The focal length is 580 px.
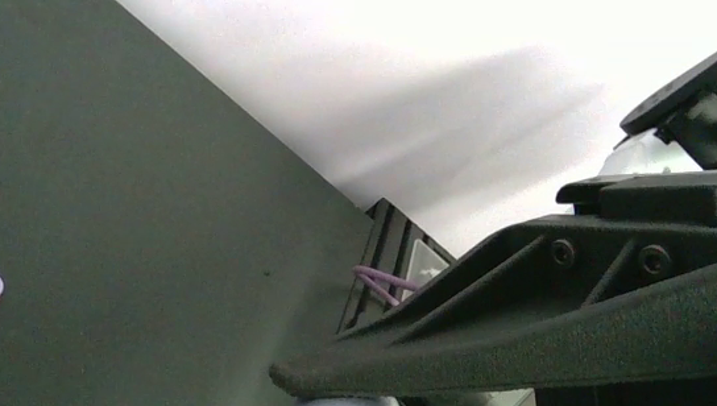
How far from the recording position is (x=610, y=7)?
56.9 centimetres

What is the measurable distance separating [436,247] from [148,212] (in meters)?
0.394

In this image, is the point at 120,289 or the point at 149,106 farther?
the point at 149,106

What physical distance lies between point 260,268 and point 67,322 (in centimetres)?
18.1

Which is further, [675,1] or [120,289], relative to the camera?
[675,1]

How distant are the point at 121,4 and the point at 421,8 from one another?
34.2cm

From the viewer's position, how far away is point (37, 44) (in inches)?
18.90

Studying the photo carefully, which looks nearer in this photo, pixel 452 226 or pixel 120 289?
pixel 120 289

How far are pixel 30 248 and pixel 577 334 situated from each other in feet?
1.184

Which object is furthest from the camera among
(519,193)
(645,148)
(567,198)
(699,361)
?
(519,193)

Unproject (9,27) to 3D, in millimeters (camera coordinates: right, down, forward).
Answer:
(-298, -151, 470)

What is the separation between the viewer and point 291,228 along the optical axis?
563 mm

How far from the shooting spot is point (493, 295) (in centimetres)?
12.8

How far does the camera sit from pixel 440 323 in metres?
0.121

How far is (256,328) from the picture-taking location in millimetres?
451

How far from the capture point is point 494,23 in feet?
1.950

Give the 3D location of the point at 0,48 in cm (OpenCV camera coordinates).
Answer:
(-29.3, -12.7, 44.9)

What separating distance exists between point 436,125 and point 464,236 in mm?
152

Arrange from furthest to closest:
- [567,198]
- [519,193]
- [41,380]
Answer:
[519,193]
[41,380]
[567,198]

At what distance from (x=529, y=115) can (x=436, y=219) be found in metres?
0.167

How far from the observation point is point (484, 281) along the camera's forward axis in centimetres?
12.9

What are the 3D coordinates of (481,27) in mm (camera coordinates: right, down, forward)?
(122, -176, 599)

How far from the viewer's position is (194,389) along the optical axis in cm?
37.8
